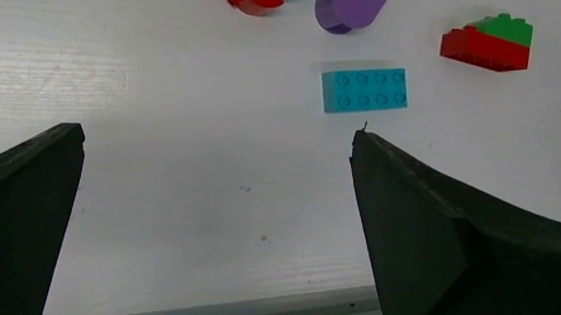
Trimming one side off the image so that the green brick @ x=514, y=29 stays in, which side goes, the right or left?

Left

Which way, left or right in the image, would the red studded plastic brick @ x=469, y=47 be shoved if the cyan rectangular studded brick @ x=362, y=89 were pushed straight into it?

Right

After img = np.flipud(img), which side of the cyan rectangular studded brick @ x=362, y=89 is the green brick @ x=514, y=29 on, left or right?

Right

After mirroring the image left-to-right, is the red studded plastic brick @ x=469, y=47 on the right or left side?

Left

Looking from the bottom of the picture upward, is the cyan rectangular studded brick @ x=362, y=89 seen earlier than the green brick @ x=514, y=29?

Yes

